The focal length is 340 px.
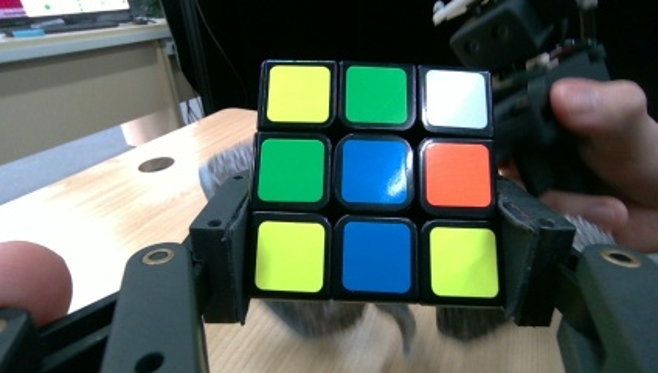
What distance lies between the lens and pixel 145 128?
1989 millimetres

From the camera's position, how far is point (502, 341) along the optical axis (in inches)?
8.98

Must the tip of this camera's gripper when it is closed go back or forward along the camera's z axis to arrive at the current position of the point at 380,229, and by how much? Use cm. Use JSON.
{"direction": "back", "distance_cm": 3.4}

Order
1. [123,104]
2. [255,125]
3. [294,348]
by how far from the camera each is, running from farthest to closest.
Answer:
[123,104]
[255,125]
[294,348]

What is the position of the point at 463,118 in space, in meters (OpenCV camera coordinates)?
(0.034, -0.017, 0.084)

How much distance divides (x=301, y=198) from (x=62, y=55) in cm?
173.5

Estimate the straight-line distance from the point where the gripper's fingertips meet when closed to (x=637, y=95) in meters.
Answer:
0.131

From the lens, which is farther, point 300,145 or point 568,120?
point 568,120

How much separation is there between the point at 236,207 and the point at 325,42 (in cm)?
130.1

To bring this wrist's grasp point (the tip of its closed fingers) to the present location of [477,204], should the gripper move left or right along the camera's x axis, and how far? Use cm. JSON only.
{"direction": "right", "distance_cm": 2.5}

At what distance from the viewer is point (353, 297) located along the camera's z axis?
0.077 meters

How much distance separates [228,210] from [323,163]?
2.5 cm

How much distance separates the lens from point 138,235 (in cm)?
34.1

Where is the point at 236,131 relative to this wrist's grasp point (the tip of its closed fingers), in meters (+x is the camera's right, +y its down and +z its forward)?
(-0.169, -0.097, 0.471)

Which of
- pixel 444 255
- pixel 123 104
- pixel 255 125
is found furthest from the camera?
pixel 123 104

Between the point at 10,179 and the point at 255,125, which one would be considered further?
the point at 10,179

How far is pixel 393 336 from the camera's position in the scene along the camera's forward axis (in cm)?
23.4

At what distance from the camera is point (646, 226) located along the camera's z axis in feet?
0.575

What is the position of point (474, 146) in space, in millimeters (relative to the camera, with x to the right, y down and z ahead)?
(36, -10, 83)

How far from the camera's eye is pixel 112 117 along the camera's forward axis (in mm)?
1564

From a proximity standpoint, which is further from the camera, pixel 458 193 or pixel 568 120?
pixel 568 120

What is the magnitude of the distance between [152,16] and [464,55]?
2120mm

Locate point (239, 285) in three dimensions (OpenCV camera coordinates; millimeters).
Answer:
(-20, 22, 76)

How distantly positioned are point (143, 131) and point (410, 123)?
7.390 ft

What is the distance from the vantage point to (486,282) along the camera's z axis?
0.242 feet

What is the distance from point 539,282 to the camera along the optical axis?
0.066 meters

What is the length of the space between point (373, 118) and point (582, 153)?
14.3cm
